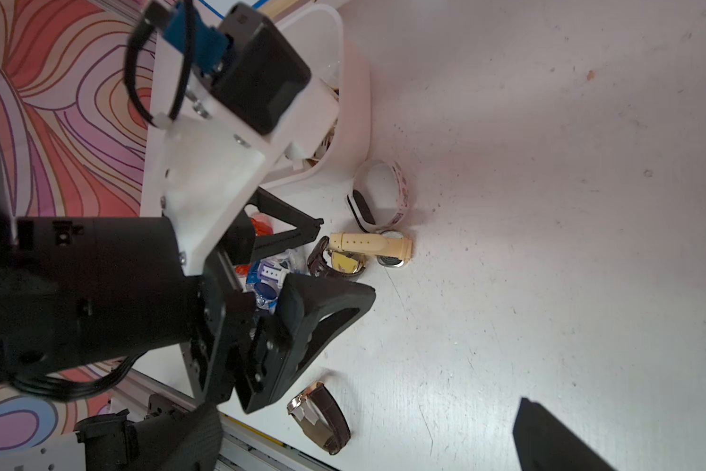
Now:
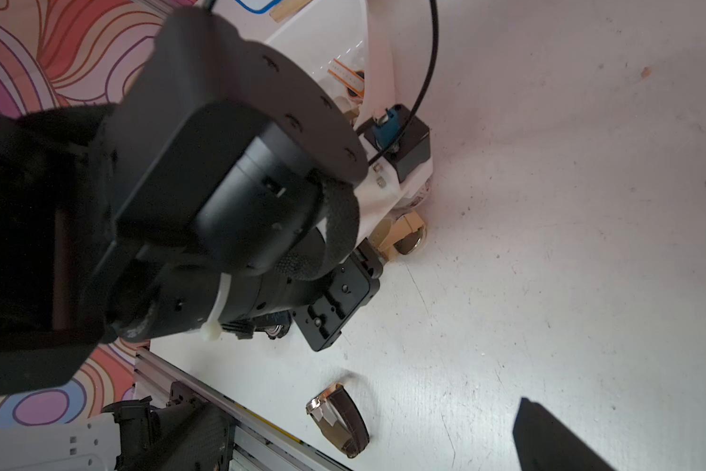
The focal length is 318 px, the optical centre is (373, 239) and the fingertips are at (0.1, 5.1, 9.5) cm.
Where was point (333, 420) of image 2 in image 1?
[315, 419]
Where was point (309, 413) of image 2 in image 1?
[290, 413]
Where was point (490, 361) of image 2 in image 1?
[462, 349]
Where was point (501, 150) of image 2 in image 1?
[466, 148]
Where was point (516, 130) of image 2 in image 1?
[479, 130]
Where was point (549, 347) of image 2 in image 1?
[515, 332]
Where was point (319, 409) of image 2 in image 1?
[300, 408]
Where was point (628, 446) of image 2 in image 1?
[588, 419]
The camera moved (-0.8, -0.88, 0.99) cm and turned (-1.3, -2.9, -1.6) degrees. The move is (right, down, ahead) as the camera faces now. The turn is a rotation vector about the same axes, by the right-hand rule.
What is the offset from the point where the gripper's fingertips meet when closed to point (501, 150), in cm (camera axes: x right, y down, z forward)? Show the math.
In image 1: (466, 148)
Lens distortion: small
Corrected for the turn = (466, 148) rotated by (1.3, 2.9, 1.6) degrees = (487, 141)
Disparity in x = 487 − 501 = -14 px
Pixels from centre = 487 − 373 = 114 px
Depth = (focal length × move right − pixels from centre × move ahead) / disparity = (318 × (-0.8) − 114 × 0.99) / (-14) = (-254.4 − 112.86) / (-14) = -367.26 / (-14) = 26.2 cm
Right of the camera ≈ 10.5 cm
Down from the camera ≈ -6.9 cm
Offset = (right, down, depth) − fingertips = (10.5, -6.9, 26.2) − (0.1, 5.1, 9.5) = (10.4, -12.0, 16.7) cm
Would closing now pinch that exact spot? no
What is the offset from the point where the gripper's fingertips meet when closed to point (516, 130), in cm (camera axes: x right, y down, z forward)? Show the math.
In image 1: (479, 130)
Lens distortion: small
Corrected for the turn = (479, 130) rotated by (1.3, 2.9, 1.6) degrees = (501, 123)
Disparity in x = 501 − 516 = -15 px
Pixels from centre = 501 − 373 = 128 px
Depth = (focal length × move right − pixels from centre × move ahead) / disparity = (318 × (-0.8) − 128 × 0.99) / (-15) = (-254.4 − 126.72) / (-15) = -381.12 / (-15) = 25.4 cm
Right of the camera ≈ 11.4 cm
Down from the camera ≈ -8.1 cm
Offset = (right, down, depth) − fingertips = (11.4, -8.1, 25.4) − (0.1, 5.1, 9.5) = (11.3, -13.2, 15.9) cm
Would closing now pinch that exact spot? no
